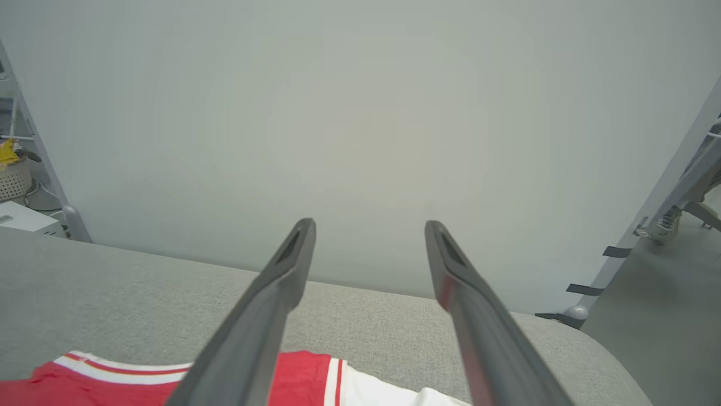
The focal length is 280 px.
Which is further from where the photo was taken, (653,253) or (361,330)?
(653,253)

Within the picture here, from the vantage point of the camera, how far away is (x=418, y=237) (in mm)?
511

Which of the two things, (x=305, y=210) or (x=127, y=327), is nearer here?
(x=127, y=327)

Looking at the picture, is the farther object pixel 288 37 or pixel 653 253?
pixel 653 253

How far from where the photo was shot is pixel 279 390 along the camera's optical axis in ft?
0.747

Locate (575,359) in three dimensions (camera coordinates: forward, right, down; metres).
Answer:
(0.298, 0.242, 0.176)

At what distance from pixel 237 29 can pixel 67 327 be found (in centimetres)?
41.4

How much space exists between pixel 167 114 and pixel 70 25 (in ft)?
0.697

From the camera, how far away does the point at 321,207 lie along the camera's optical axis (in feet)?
1.694

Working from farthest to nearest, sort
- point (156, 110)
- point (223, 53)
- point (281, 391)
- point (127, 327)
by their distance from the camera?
point (156, 110)
point (223, 53)
point (127, 327)
point (281, 391)

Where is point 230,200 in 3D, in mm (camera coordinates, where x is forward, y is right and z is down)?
(547, -256, -3)

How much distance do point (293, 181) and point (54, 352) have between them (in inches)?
14.02

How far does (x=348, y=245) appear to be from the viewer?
546mm

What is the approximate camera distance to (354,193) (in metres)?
0.492

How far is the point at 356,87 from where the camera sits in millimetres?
407

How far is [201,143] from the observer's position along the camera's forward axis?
19.61 inches

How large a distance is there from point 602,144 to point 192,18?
62.5 cm

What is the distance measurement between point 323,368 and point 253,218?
0.379m

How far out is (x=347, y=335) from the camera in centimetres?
29.0

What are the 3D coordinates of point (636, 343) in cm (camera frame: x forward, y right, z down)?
(75.3, 80.3, 40.8)

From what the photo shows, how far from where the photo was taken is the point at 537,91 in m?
0.367

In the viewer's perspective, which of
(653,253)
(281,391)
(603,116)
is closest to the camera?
(281,391)

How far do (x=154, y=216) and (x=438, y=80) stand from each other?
64.3cm
